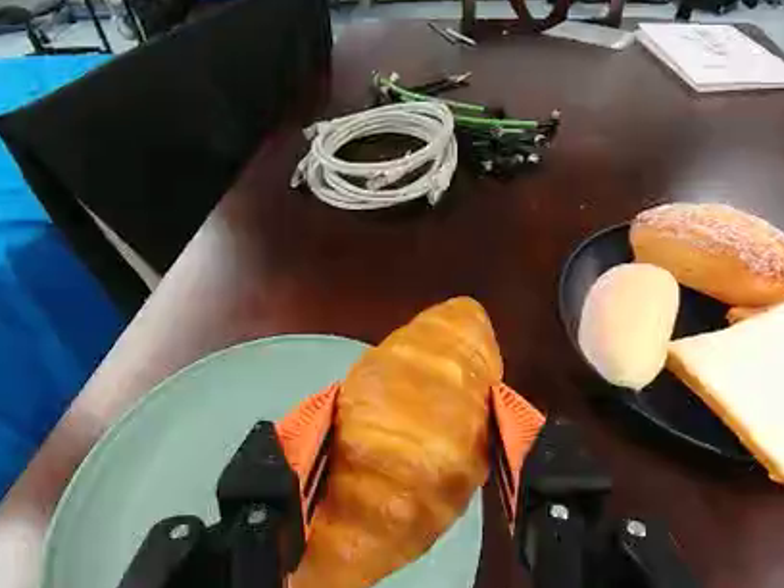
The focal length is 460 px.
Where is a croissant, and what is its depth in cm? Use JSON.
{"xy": [404, 448], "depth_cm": 15.3}
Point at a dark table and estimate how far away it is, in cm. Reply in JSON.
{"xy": [604, 145], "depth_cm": 58.9}
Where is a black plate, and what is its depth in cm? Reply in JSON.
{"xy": [677, 412], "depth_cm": 31.9}
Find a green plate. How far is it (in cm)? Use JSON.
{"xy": [135, 515], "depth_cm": 28.0}
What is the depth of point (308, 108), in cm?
68.0
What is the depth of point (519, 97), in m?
0.688
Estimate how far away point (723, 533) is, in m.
0.275
